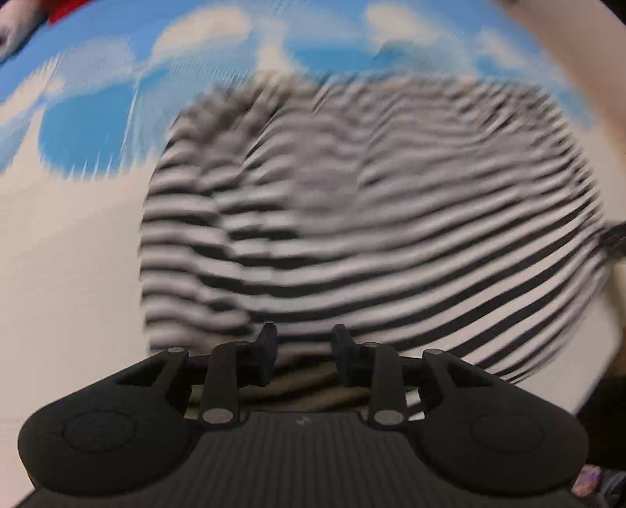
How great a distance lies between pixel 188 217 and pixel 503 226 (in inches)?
10.77

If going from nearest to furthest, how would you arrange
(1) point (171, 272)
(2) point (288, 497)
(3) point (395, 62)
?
(2) point (288, 497)
(1) point (171, 272)
(3) point (395, 62)

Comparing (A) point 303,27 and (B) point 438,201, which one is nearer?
(B) point 438,201

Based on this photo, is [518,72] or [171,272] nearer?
[171,272]

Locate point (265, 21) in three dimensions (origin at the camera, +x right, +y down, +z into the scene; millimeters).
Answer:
(-56, -332, 298)

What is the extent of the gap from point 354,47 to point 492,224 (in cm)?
27.8

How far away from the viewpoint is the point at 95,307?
0.575 ft

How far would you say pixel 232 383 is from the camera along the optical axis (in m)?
0.07

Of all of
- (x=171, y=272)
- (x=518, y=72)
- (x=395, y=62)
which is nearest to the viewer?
(x=171, y=272)

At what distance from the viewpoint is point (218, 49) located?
268 millimetres

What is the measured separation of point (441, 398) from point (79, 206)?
28.0 cm

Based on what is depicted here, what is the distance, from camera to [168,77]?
0.25 m

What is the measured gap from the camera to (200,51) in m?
0.26

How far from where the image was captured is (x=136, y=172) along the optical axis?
0.21m

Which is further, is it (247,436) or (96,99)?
(96,99)

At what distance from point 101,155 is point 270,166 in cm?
16.6

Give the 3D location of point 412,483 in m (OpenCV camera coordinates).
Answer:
(0.020, 0.042, 0.040)

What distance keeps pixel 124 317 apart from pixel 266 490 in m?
0.18

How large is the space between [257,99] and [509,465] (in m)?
0.30

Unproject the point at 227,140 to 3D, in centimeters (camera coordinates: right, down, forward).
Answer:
(-6.7, -10.2, 22.4)

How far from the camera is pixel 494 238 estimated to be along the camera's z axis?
22.4 centimetres

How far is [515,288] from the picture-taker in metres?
0.21

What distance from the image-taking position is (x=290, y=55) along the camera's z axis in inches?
10.85
